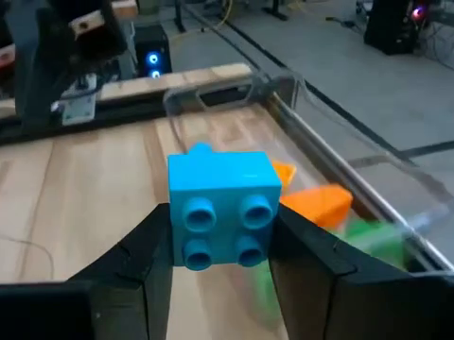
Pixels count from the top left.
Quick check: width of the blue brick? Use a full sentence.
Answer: The real width of the blue brick is roughly 3.2 cm.
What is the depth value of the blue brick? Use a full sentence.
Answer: Relative to the camera, the blue brick sits at a depth of 9.0 cm.
